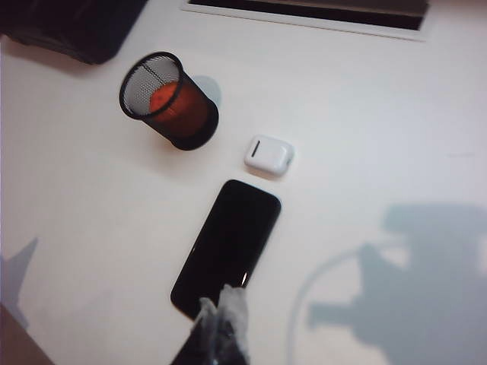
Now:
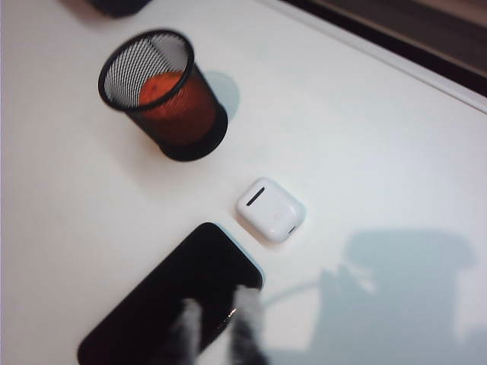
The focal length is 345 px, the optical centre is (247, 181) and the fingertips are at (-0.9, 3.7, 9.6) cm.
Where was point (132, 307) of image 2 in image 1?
[201, 253]
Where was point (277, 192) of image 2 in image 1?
[270, 141]
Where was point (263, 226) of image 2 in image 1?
[267, 165]
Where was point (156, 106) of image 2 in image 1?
[164, 110]
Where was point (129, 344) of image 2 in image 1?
[208, 276]
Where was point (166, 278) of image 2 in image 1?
[216, 226]
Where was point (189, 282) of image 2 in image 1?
[233, 223]
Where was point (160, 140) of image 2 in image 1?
[172, 136]
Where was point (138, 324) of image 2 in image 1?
[210, 261]
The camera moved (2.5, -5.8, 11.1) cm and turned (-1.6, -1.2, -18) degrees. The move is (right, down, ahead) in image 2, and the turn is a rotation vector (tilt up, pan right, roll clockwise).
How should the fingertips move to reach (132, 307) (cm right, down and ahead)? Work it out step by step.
Same point in image 1: (201, 253)
Lens distortion: small
Without the rotation = (201, 253) rotated by (1.6, 1.2, 18) degrees = (190, 227)
Disparity in y = 227 - 307 = -80 px
Pixels from centre = 227 - 181 = 46 px
Depth = (focal length × move down - pixels from centre × move ahead) / disparity = (345 × (-5.8) - 46 × 11.1) / (-80) = (-2001 - 510.6) / (-80) = -2511.6 / (-80) = 31.4 cm
Right of the camera = (x - centre x) × depth / focal length = (132 - 247) × 31.4 / 345 = -10.5 cm
Down from the camera = (y - centre y) × depth / focal length = (307 - 181) × 31.4 / 345 = 11.5 cm
Offset = (right, down, depth) - fingertips = (-10.5, 11.5, 31.4) - (-0.9, 3.7, 9.6) = (-9.6, 7.8, 21.8) cm
Is that point where the fingertips would close? no
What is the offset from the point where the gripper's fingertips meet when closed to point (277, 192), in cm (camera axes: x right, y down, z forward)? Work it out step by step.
Same point in image 1: (270, 141)
Lens distortion: small
Without the rotation = (270, 141) rotated by (1.6, 1.2, 18) degrees = (290, 142)
Disparity in y = 142 - 192 = -50 px
Pixels from centre = 142 - 181 = -39 px
Depth = (focal length × move down - pixels from centre × move ahead) / disparity = (345 × (-5.8) - (-39) × 11.1) / (-50) = (-2001 - (-432.9)) / (-50) = -1568.1 / (-50) = 31.4 cm
Right of the camera = (x - centre x) × depth / focal length = (277 - 247) × 31.4 / 345 = 2.7 cm
Down from the camera = (y - centre y) × depth / focal length = (192 - 181) × 31.4 / 345 = 1.0 cm
Offset = (right, down, depth) - fingertips = (2.7, 1.0, 31.4) - (-0.9, 3.7, 9.6) = (3.6, -2.7, 21.8) cm
Is that point where the fingertips would close? no
